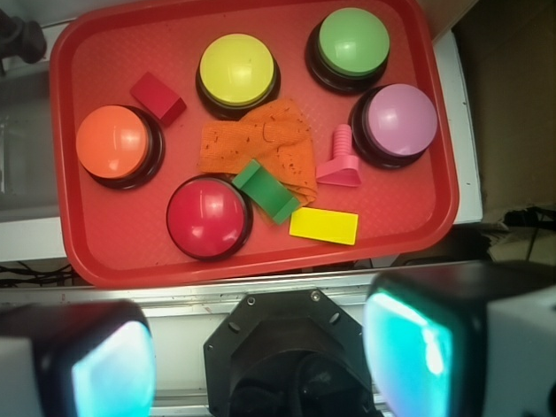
From where the picture was taken, pixel (190, 207) is about 27.0 cm away.
From where the picture was taken, pixel (28, 109) is about 30.0 cm away.
From where the picture was taken, pixel (413, 89) is about 29.1 cm away.
From where the picture was taken, pixel (528, 16) is about 26.7 cm away.
From where the picture was taken, pixel (253, 343) is about 23.9 cm away.
From where the picture was taken, pixel (289, 203) is about 27.2 cm away.
Pixel (194, 37) lies at roughly 31.3 cm from the camera.
